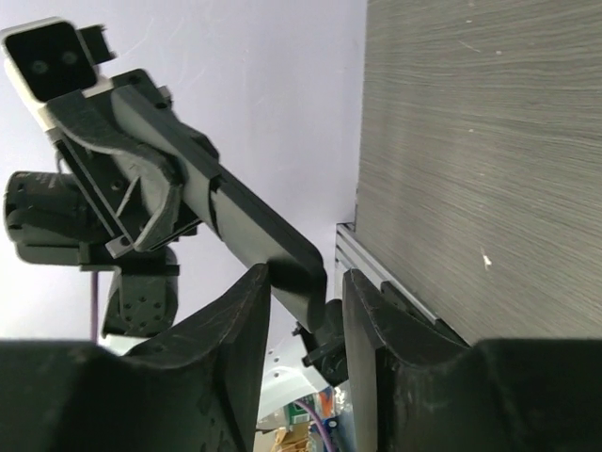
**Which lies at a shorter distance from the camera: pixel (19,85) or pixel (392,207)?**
Going with pixel (19,85).

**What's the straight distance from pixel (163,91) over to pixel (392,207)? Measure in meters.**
Roughly 0.370 m.

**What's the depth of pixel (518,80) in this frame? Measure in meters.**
I'd estimate 0.327 m.

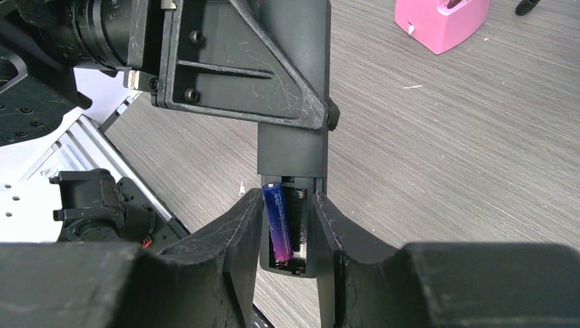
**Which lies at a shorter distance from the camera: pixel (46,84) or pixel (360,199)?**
Going with pixel (46,84).

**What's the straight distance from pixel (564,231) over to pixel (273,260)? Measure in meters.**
Roughly 0.344 m.

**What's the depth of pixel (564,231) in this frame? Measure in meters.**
I'd estimate 0.319 m.

